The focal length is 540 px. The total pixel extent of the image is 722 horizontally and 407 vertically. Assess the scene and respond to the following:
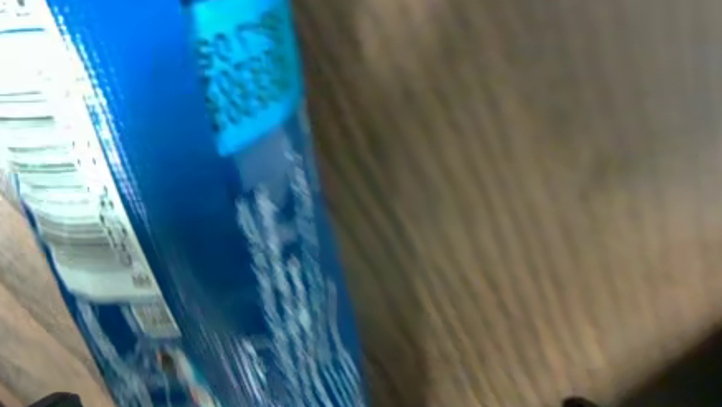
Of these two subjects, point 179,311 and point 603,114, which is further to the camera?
point 603,114

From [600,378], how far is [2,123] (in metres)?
0.183

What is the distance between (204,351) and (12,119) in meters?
0.041

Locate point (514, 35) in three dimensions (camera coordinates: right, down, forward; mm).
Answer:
(31, -34, 115)

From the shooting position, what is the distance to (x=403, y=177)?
12.2cm

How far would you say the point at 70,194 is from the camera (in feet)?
0.209

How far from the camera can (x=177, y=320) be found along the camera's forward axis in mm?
75

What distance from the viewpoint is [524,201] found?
0.445 feet

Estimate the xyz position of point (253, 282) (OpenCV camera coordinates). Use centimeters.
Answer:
(-1.6, 1.1, 7.6)

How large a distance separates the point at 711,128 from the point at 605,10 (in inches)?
1.94

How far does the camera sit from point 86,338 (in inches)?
3.12

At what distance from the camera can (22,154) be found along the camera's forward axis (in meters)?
0.062

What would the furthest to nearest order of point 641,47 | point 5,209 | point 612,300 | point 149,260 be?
1. point 612,300
2. point 641,47
3. point 5,209
4. point 149,260

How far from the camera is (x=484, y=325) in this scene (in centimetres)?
15.2

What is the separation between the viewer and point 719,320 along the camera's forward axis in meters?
0.185

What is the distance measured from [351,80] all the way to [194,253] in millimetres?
53

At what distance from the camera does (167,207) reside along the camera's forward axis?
6.6 cm

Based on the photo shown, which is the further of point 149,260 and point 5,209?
point 5,209

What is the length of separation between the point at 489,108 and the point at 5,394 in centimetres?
12.8

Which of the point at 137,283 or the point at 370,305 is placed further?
the point at 370,305

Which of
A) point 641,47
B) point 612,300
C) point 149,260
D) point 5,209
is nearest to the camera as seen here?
point 149,260

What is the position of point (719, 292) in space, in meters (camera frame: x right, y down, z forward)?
(0.113, 0.028, 0.177)
